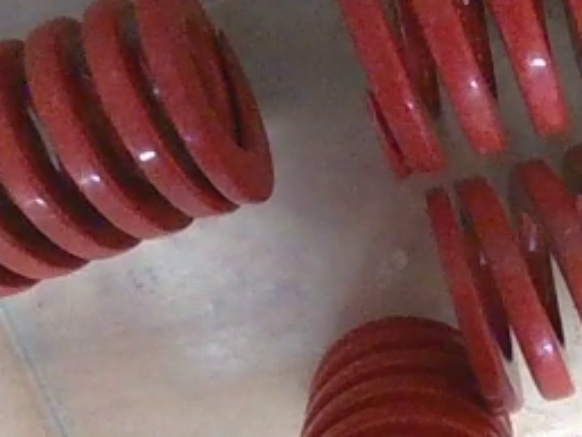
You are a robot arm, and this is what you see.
How far do you reckon the spot at column 32, row 227 is from the spot at column 422, row 420?
[A] 3.0 cm
[B] 5.1 cm
[B]
How far do you reckon the spot at column 39, row 112 is from the spot at column 130, row 272?
[A] 4.0 cm
[B] 8.1 cm
[C] 5.7 cm
[A]
How far do you reckon the spot at column 327, row 417 is from the spot at column 413, row 374?
1.3 cm
